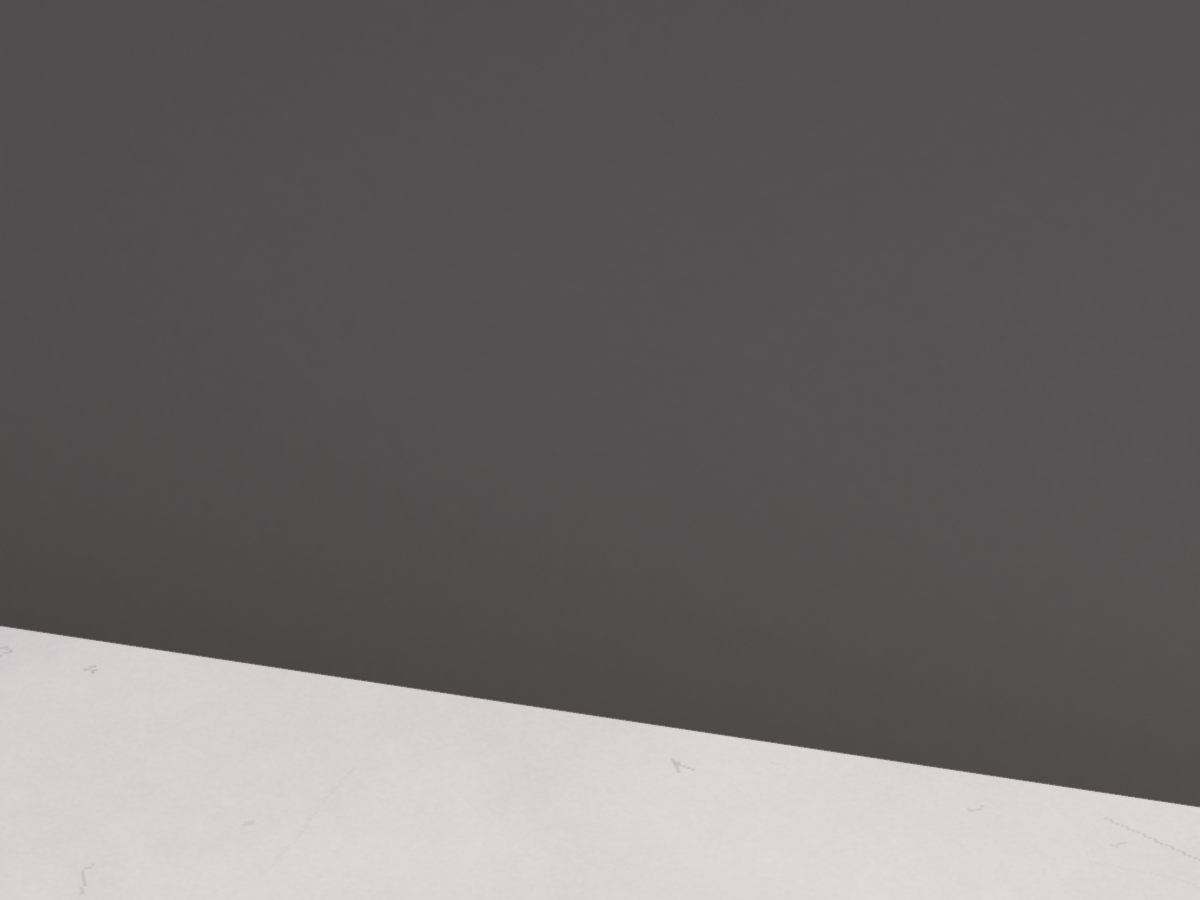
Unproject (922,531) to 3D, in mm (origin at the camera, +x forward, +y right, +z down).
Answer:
(370, 40, 10)

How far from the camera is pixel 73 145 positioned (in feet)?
1.231

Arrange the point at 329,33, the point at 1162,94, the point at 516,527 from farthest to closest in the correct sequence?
the point at 516,527
the point at 329,33
the point at 1162,94

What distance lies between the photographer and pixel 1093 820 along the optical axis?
0.378 metres

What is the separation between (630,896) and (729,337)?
6.9 centimetres

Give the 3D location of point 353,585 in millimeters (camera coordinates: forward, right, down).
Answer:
(399, -33, 18)

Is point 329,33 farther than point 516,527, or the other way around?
point 516,527

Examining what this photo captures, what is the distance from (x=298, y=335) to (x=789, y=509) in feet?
0.217

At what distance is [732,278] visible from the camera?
36.0cm

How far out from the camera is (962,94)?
13.37 inches

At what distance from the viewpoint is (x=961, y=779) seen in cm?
38.6

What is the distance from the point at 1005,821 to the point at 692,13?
0.111m

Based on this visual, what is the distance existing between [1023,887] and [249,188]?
12.9 centimetres

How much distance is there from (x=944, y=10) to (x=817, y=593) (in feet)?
0.267

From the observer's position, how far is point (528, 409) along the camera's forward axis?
37.7 cm

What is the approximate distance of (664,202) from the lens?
357 mm

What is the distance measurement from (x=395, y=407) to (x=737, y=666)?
5.6 centimetres

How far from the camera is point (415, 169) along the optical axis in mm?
364

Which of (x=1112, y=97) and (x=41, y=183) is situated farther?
(x=41, y=183)

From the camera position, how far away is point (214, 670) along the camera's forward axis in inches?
16.10

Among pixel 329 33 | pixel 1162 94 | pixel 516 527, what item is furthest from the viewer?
pixel 516 527

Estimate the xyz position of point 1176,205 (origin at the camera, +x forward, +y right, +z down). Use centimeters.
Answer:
(33.9, 6.5, -2.8)
